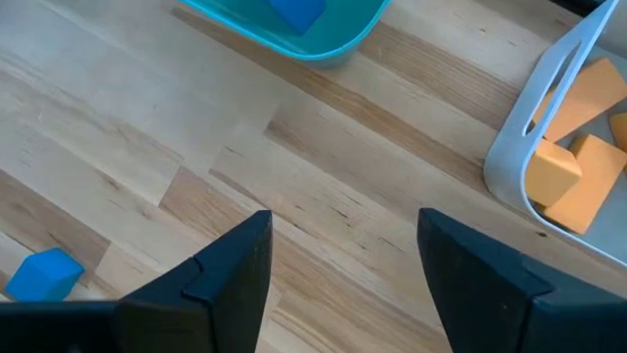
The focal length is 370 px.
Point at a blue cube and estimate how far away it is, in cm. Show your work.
Position in the image: (49, 272)
Opposite edges: (22, 263), (66, 294)
Apparent size = sqrt((66 - 22)^2 + (294 - 263)^2) = 54 px
Actual size ≈ 4.0 cm
Distance from the camera = focal length * actual size / apparent size = 370 * 4.0 / 54 = 27.4 cm
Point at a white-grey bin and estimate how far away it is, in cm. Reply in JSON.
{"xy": [623, 33], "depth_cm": 23.1}
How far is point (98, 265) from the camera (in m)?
0.294
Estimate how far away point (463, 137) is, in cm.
27.0
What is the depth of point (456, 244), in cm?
8.1
